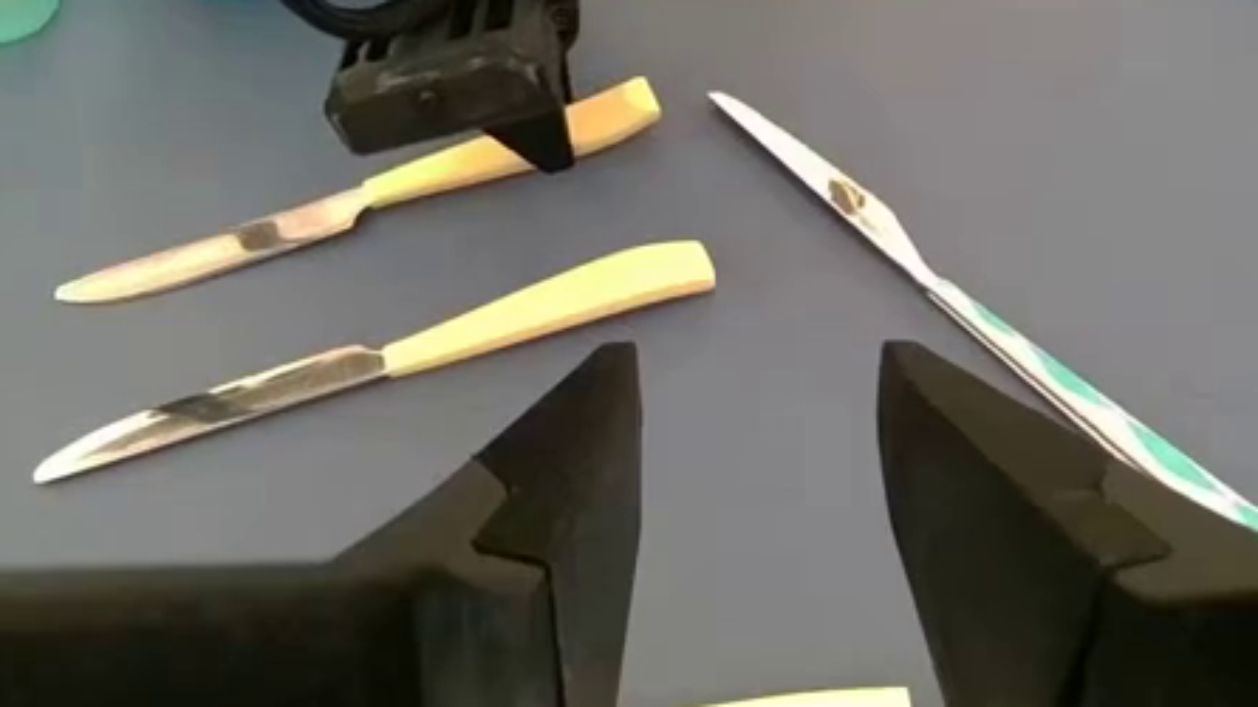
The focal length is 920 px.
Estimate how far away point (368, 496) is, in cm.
27.4
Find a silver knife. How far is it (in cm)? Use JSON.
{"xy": [660, 272], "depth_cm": 30.2}
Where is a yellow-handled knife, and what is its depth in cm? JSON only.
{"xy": [617, 114], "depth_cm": 33.9}
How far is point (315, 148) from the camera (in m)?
0.345
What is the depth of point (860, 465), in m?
0.278
